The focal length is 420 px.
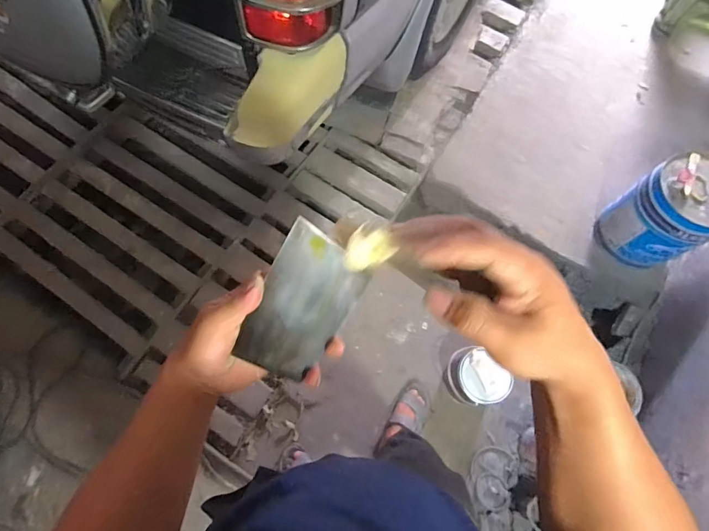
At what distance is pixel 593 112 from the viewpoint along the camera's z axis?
202.3 centimetres

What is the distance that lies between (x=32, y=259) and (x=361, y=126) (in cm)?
141.3

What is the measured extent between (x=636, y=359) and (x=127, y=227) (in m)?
1.994

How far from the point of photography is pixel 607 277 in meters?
1.739

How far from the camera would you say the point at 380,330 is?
4.699ft

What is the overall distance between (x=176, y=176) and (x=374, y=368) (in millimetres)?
1216

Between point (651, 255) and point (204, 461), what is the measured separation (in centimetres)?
170.0

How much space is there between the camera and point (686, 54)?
2.175 m

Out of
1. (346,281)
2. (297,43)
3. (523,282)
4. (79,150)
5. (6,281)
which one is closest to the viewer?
(523,282)

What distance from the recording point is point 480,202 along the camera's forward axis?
169.5cm

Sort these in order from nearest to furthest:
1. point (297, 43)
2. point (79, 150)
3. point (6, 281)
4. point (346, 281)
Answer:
point (346, 281) < point (297, 43) < point (6, 281) < point (79, 150)

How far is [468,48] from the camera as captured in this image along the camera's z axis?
6.764 feet

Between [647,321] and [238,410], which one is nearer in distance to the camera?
[238,410]

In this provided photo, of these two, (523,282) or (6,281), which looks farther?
(6,281)

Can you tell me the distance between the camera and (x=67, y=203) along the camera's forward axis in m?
1.567

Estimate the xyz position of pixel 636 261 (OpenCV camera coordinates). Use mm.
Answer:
(1041, -13, 1645)

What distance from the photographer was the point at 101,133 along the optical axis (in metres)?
1.735

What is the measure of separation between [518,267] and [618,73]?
7.969ft

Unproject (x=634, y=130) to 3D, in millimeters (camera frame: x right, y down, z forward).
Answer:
(1206, -584, 1920)

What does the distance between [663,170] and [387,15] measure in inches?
39.76

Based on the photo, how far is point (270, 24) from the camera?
863mm

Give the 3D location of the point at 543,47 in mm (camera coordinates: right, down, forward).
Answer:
(909, -1057, 2124)

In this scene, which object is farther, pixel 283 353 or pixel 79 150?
pixel 79 150
